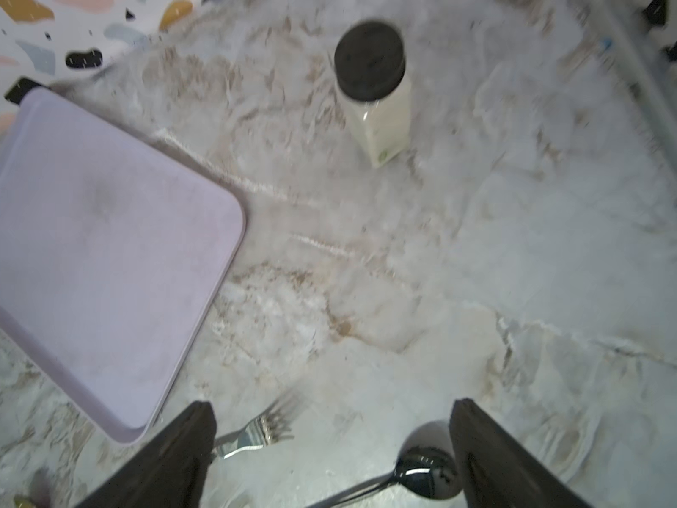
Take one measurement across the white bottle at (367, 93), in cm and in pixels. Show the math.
True size ≈ 4.6 cm
Edge pixels: (340, 98), (410, 87)
Apparent size = √((410 - 340)² + (98 - 87)²) = 71 px
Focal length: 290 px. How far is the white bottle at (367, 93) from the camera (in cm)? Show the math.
Depth = focal length · true size / apparent size = 290 · 4.6 / 71 = 18.8 cm
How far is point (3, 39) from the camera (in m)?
0.319
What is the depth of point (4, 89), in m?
0.365
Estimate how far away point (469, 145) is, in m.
0.250
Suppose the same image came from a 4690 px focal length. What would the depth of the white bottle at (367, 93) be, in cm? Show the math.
Depth = focal length · true size / apparent size = 4690 · 4.6 / 71 = 303.9 cm
